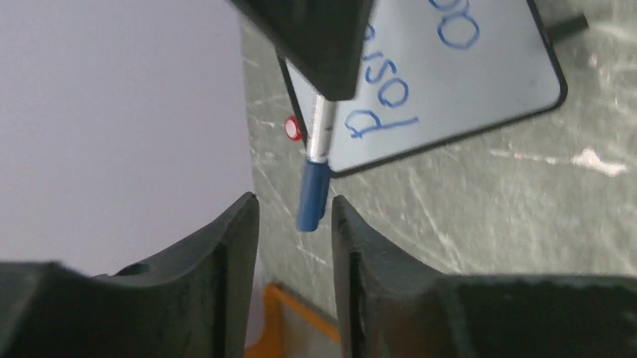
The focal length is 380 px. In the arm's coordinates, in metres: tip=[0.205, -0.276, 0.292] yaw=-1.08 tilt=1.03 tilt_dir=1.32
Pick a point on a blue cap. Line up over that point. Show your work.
Blue cap: at (316, 175)
Going straight down, the gripper lands at: (558, 120)
Offset right in the image ~ -0.010 m
Offset up in the image ~ 0.002 m
Image right, in the arm's axes = (cos(yaw), sin(yaw)) = (cos(-1.08), sin(-1.08)) = (0.471, -0.882)
Image up, in the arm's axes = (-sin(yaw), cos(yaw)) = (0.882, 0.471)
Move = offset right * image right + offset up * image up = -0.010 * (0.471, -0.882) + 0.002 * (0.882, 0.471) = (-0.003, 0.010) m
New position = tip + move = (0.205, -0.276) + (-0.003, 0.010) = (0.202, -0.266) m
Distance to move = sqrt((-0.003)**2 + 0.010**2) = 0.010 m
Lined up already (within 0.02 m)? 0.010 < 0.02, so yes
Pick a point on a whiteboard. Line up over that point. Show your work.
Whiteboard: at (461, 73)
Going straight down, the gripper lands at: (558, 120)
Offset right in the image ~ -0.046 m
Offset up in the image ~ 0.041 m
Image right, in the arm's axes = (cos(yaw), sin(yaw)) = (cos(-1.08), sin(-1.08)) = (0.471, -0.882)
Image up, in the arm's axes = (-sin(yaw), cos(yaw)) = (0.882, 0.471)
Move = offset right * image right + offset up * image up = -0.046 * (0.471, -0.882) + 0.041 * (0.882, 0.471) = (0.014, 0.060) m
New position = tip + move = (0.205, -0.276) + (0.014, 0.060) = (0.219, -0.216) m
Distance to move = sqrt(0.014**2 + 0.060**2) = 0.062 m
Lined up already (within 0.02 m)? 0.062 >= 0.02, so no
